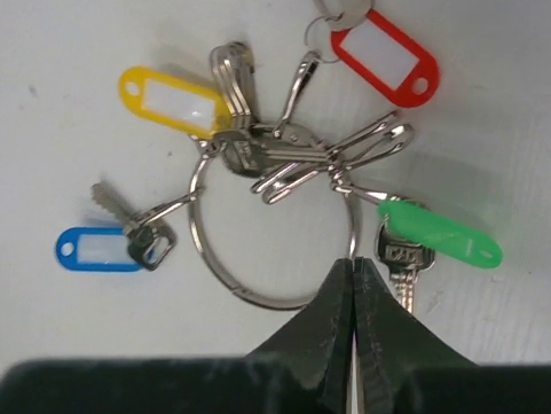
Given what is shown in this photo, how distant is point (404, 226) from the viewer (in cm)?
18.0

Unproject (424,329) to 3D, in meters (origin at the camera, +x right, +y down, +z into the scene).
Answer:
(0.027, 0.022, 0.087)

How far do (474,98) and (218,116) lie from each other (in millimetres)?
106

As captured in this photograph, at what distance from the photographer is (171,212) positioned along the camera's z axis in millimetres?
252

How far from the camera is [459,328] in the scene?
0.622 feet

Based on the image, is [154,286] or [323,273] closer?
[323,273]

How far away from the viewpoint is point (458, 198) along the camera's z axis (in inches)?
7.11

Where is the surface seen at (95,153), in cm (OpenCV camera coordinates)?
(-8.9, -2.7, 26.9)

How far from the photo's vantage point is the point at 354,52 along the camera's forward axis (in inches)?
7.49

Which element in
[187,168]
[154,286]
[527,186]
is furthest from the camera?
[154,286]

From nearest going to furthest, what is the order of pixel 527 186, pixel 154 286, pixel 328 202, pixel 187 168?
pixel 527 186 → pixel 328 202 → pixel 187 168 → pixel 154 286

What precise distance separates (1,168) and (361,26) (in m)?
0.225

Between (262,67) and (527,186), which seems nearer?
(527,186)

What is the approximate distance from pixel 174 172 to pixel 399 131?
11.2 cm

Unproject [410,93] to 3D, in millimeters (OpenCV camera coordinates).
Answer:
(51, -43, 181)

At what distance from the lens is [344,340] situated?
0.086 metres

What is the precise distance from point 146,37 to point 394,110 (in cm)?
12.3

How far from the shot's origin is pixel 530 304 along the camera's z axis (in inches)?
6.86

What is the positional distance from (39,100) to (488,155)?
23.0 centimetres

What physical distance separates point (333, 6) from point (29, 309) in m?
0.251

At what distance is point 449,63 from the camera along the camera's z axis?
173mm

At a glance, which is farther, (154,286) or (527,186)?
(154,286)

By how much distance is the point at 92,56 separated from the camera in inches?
10.13
